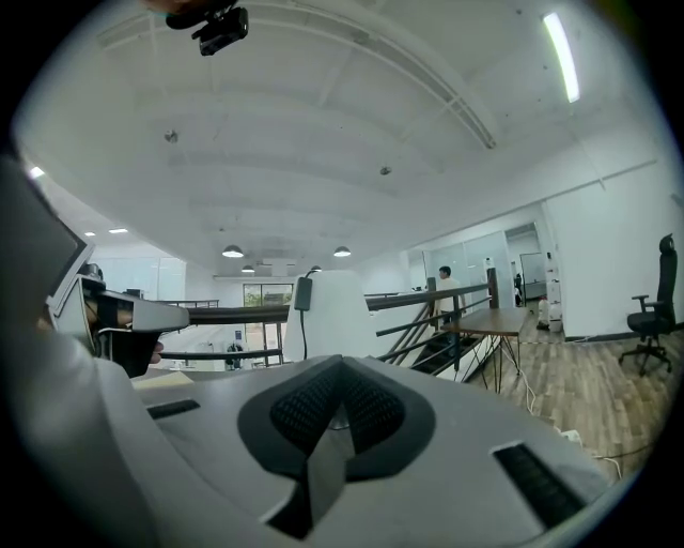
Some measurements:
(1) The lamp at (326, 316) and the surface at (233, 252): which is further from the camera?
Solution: the surface at (233, 252)
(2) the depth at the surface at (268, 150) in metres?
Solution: approx. 2.29 m
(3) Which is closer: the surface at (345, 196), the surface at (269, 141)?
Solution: the surface at (269, 141)
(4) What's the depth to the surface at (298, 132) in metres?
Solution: approx. 2.04 m
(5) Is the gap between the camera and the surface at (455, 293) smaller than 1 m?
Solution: no
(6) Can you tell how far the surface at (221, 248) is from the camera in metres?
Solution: approx. 5.44 m
